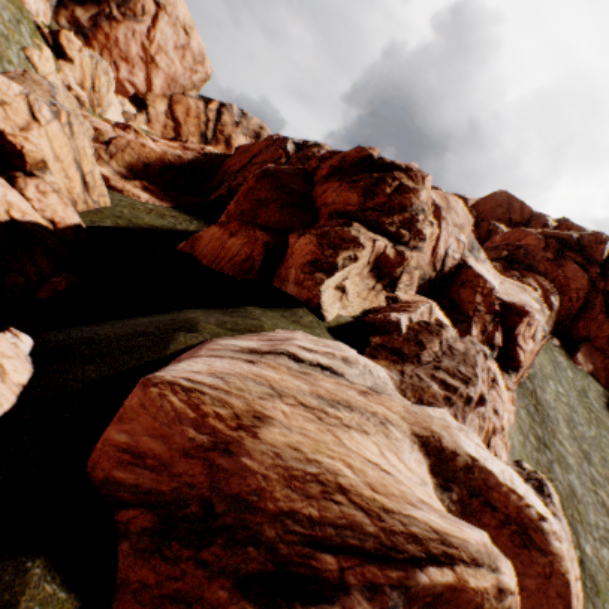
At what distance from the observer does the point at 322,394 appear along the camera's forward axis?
783cm

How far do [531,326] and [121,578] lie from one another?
31.5 meters

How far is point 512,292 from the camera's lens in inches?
1262

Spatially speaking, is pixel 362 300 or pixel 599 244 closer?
pixel 362 300

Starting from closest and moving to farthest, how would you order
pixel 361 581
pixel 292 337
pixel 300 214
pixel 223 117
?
pixel 361 581 → pixel 292 337 → pixel 300 214 → pixel 223 117

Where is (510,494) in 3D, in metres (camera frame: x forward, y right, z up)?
(7.74, 3.20, -2.95)

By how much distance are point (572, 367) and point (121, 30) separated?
2606 inches

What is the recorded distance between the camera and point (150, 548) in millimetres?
5209

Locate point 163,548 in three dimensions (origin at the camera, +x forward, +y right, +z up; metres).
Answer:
(5.18, -1.52, -2.61)

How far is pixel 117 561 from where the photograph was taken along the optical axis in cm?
517

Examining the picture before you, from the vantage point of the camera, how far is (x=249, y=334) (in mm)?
11613

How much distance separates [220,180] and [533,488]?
4094 cm

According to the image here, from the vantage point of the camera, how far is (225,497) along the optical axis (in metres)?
5.50

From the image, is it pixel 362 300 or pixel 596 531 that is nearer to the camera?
pixel 362 300

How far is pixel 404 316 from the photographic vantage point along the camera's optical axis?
15406 millimetres

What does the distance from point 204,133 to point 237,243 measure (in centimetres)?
5294

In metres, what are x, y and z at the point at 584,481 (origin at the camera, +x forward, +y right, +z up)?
(35.72, 19.94, -12.54)

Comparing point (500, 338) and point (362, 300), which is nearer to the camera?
point (362, 300)

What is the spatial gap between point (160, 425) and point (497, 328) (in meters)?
26.9

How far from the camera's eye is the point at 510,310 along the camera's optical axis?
99.4ft

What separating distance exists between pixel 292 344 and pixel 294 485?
4.25 meters

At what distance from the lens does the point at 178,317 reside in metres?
13.5

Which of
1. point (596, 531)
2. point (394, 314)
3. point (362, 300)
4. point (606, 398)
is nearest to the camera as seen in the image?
point (394, 314)
